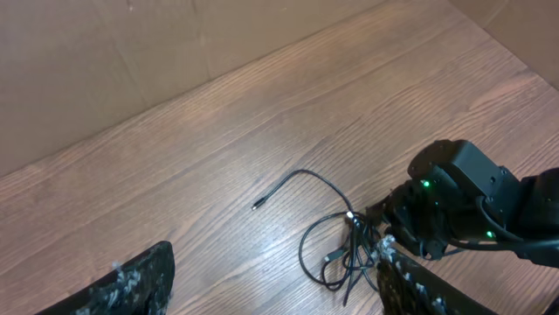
From this vantage point, how far off is the brown cardboard wall at pixel [131, 52]? (in inches)
about 18.9 in

From this vantage point, how far off is the surface at [438, 200]? (in inches)
about 12.3 in

From this vantage point, how far off is the surface at [335, 57]? (in inches)
about 28.0 in

From this vantage point, how far off is the surface at [391, 27]? (in inches)
about 30.4 in

From this vantage point, how far off is the surface at [71, 181]? (in inches)
about 20.9 in

